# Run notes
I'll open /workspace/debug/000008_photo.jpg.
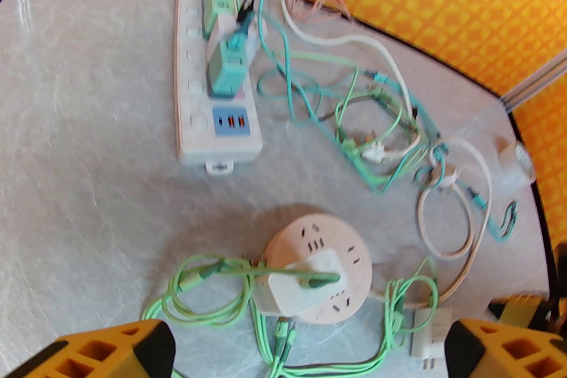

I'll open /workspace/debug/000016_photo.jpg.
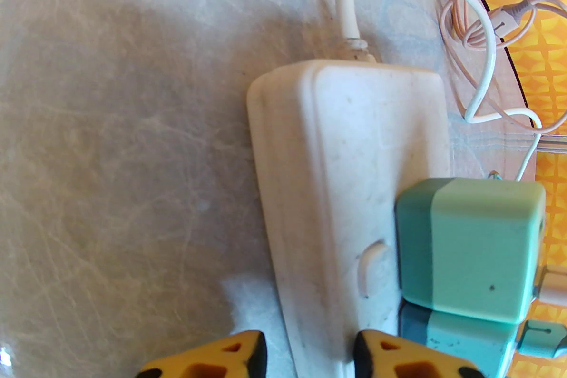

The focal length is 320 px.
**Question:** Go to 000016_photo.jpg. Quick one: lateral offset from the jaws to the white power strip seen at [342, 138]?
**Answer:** right: 16 mm

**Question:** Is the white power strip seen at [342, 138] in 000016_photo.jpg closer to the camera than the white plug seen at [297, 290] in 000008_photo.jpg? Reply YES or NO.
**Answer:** YES

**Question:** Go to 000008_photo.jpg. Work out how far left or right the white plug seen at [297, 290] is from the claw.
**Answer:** right: 6 mm

